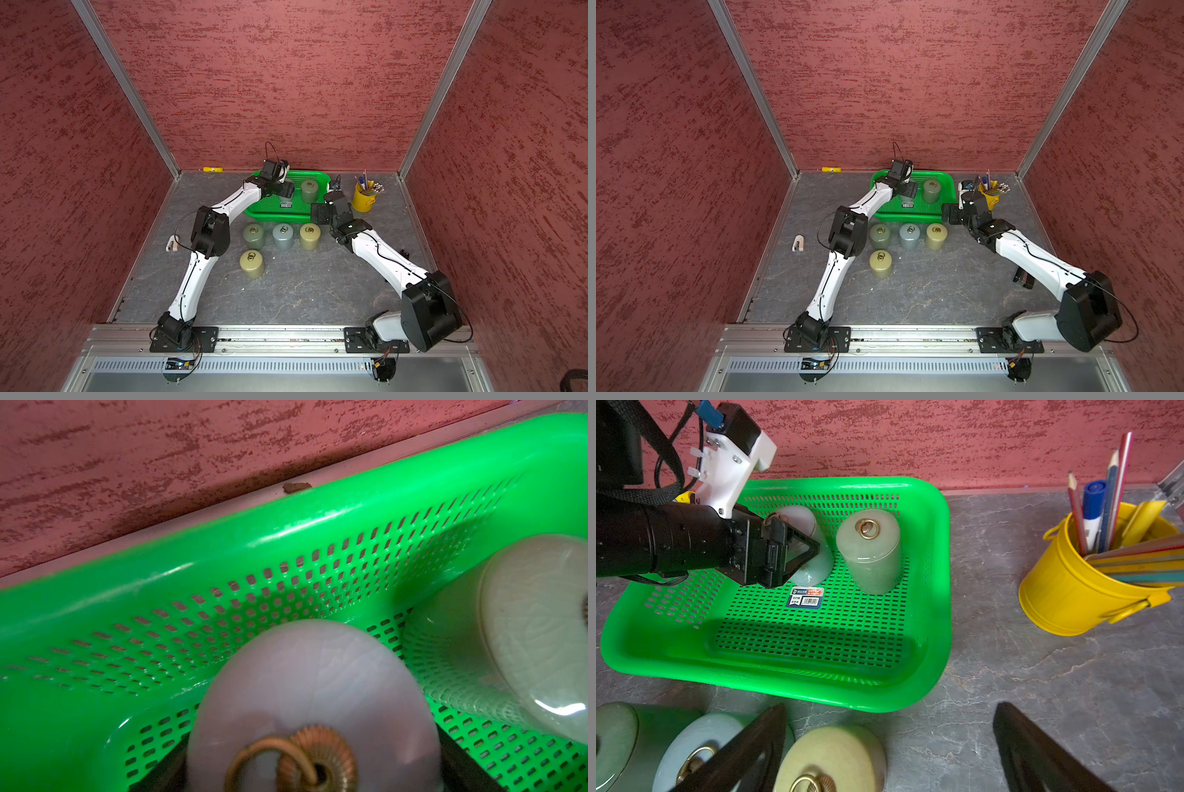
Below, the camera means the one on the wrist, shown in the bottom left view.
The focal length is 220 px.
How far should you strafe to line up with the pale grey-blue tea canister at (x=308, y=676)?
0.2 centimetres to the left
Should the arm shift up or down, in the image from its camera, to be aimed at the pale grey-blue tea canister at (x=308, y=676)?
Up
